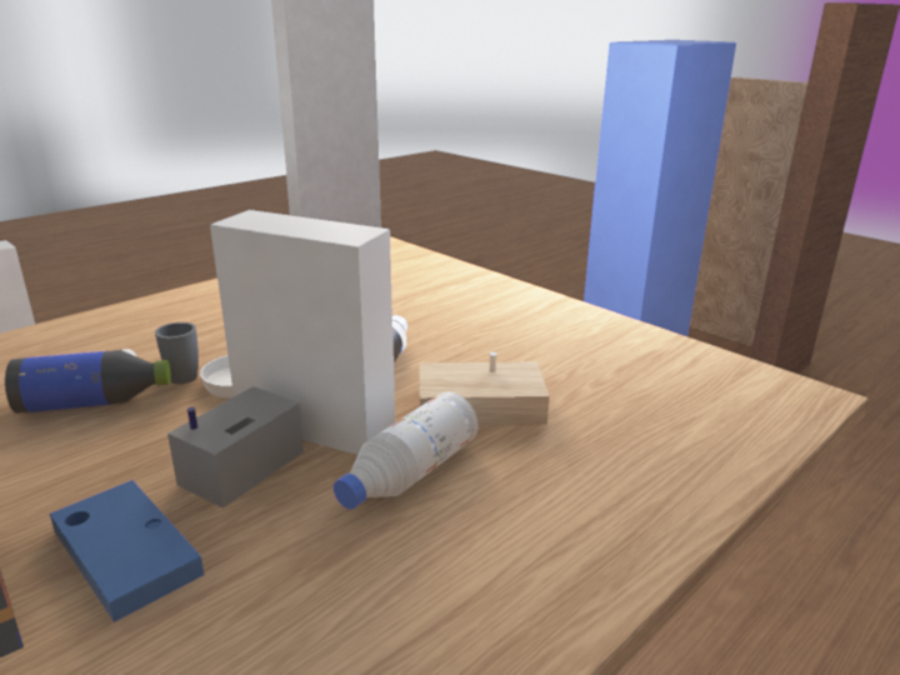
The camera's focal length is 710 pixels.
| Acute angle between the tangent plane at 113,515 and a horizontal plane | 0° |
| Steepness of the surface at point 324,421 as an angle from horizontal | 90° |
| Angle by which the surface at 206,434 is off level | 0° |
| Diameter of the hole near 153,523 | 1.4 centimeters |
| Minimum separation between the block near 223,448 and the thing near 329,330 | 0.9 centimeters |
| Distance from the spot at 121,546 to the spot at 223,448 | 11.6 centimeters |
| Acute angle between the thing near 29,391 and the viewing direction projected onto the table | 77° |
